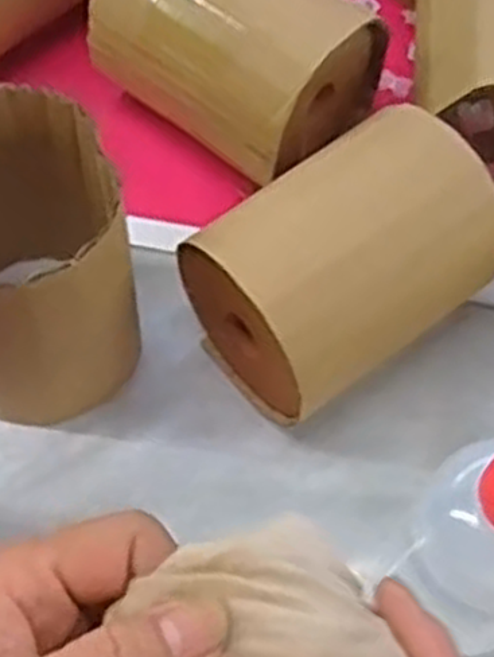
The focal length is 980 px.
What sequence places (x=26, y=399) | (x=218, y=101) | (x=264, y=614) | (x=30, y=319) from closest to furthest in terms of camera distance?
(x=264, y=614) < (x=30, y=319) < (x=26, y=399) < (x=218, y=101)

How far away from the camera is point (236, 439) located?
41.8 cm

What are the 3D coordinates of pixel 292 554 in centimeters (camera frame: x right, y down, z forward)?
(1.2, 5.9, 25.2)

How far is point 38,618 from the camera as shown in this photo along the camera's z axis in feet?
0.788

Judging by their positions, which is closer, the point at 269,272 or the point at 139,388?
the point at 269,272

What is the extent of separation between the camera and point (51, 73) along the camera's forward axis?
500 millimetres

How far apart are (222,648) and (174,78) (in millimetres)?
278

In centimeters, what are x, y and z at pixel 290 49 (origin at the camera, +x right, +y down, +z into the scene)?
(1.7, -11.2, 41.1)

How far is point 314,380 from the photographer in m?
0.373

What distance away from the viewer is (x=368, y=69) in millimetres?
464

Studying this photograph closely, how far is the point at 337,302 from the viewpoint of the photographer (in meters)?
0.357

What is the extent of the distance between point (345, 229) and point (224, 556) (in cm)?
16.2

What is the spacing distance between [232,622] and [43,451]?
0.196 metres

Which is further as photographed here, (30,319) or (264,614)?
(30,319)

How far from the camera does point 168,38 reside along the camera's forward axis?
430 millimetres

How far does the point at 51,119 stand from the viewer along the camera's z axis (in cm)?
37.2

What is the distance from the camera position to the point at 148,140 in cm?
50.8

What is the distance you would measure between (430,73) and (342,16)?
5.1 cm

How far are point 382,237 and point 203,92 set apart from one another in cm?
11.6

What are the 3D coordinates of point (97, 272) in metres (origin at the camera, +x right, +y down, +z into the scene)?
(-0.052, -0.019, 0.344)

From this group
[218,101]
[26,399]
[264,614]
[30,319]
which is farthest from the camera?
[218,101]

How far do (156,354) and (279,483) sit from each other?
81mm

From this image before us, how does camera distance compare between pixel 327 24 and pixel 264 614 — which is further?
pixel 327 24
